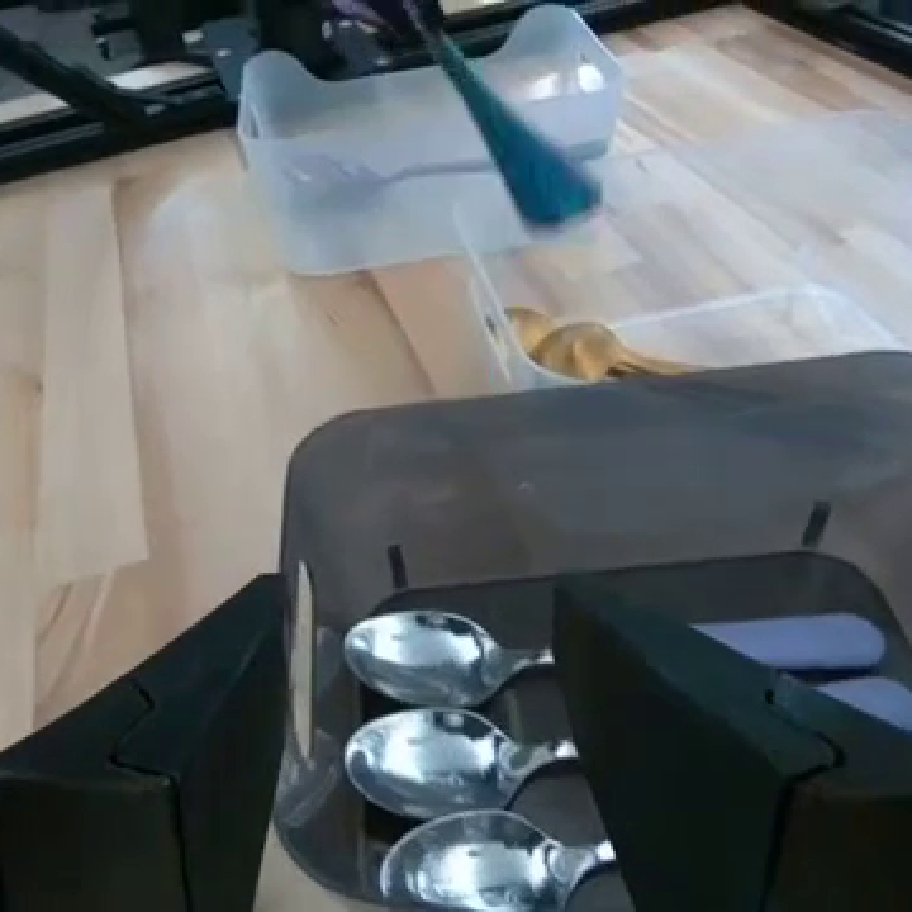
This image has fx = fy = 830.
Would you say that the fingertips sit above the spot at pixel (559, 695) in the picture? Yes.
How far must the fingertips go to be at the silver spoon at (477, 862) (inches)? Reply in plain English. The silver spoon at (477, 862) lies roughly 5.4 inches from the fingertips.
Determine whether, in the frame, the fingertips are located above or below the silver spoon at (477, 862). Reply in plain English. The fingertips appear above the silver spoon at (477, 862) in the frame.
